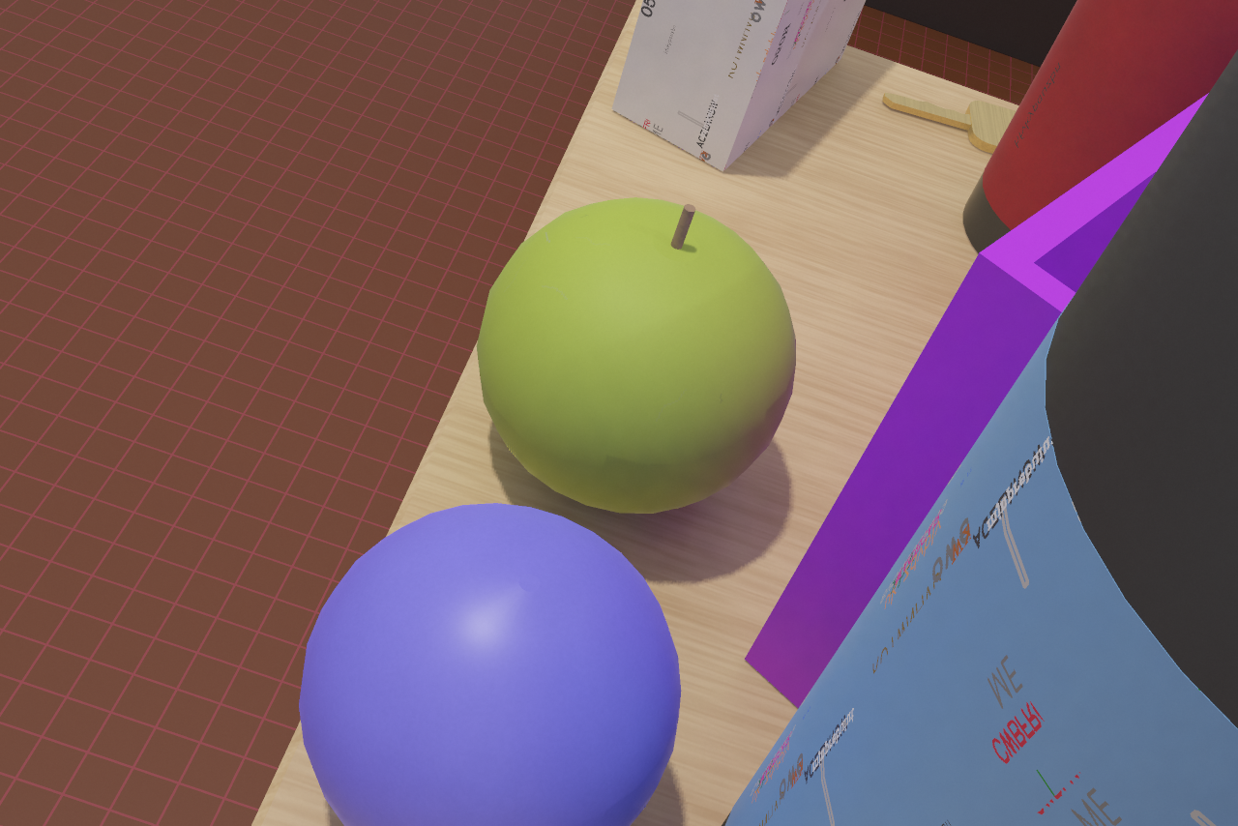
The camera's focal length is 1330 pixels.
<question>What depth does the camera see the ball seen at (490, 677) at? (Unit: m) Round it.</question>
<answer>Roughly 0.20 m</answer>
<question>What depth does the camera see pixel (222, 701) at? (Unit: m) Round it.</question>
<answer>Roughly 1.28 m</answer>
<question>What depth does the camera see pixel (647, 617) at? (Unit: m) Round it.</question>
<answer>Roughly 0.22 m</answer>
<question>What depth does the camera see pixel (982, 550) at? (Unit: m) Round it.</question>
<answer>Roughly 0.14 m</answer>
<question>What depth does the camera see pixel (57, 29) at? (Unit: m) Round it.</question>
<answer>Roughly 1.92 m</answer>
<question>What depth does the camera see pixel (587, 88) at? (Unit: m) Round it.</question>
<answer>Roughly 2.16 m</answer>
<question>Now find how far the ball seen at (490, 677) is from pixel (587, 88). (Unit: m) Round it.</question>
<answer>Roughly 2.04 m</answer>
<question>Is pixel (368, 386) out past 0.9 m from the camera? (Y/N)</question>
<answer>Y</answer>
